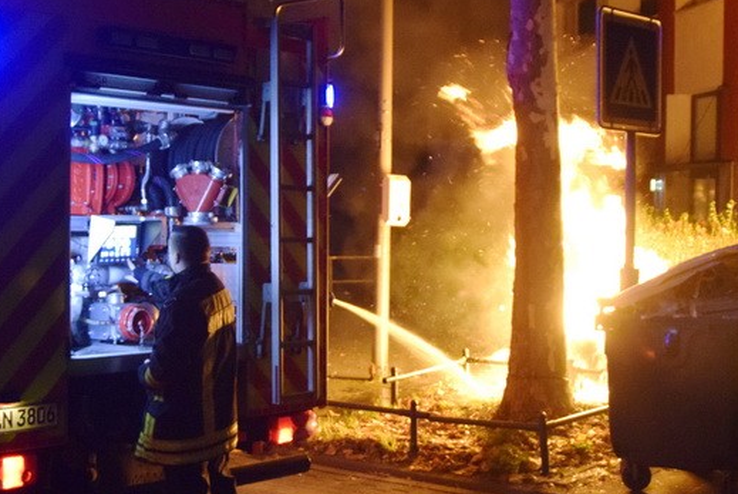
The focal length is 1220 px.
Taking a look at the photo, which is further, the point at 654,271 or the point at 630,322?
the point at 654,271

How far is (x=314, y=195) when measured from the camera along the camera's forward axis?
6828mm

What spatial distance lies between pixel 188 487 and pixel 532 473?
3.40 m

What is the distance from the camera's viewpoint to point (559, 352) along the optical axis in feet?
32.6

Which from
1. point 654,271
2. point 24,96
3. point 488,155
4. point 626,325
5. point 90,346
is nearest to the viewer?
point 24,96

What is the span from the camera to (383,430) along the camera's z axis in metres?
9.89

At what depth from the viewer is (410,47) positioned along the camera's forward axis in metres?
25.8

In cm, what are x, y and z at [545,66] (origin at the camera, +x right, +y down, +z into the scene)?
(142, -146, 989)

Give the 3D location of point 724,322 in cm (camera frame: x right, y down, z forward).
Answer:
(212, 45, 729)

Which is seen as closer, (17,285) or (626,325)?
(17,285)

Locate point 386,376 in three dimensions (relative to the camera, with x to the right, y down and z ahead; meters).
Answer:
(0.16, 1.22, 11.49)

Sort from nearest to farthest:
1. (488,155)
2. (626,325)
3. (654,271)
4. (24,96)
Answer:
(24,96), (626,325), (654,271), (488,155)

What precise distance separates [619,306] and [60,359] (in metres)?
3.69

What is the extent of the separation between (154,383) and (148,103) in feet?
5.29

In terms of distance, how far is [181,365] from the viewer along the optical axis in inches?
218

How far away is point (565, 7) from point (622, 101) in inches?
762

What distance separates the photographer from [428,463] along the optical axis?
29.0ft

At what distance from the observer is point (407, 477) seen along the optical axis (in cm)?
864

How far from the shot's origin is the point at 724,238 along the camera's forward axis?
12.8 meters

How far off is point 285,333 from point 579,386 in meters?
5.78

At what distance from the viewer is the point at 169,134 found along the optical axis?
7018mm

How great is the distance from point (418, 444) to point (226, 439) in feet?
12.2

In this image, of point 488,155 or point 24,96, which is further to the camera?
point 488,155
